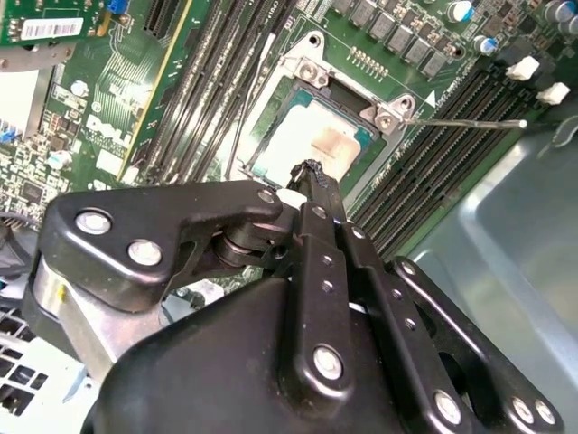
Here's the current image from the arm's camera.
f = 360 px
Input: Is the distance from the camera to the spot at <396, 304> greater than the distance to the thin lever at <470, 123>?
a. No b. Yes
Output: a. No
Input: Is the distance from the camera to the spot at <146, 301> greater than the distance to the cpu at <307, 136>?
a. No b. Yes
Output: a. No
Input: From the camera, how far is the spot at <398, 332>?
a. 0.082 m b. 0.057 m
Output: a. 0.082 m
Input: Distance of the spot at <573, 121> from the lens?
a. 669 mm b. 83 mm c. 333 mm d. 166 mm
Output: d. 166 mm
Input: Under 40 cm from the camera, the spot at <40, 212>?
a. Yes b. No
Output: a. Yes
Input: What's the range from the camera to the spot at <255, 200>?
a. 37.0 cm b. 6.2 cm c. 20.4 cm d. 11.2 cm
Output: d. 11.2 cm
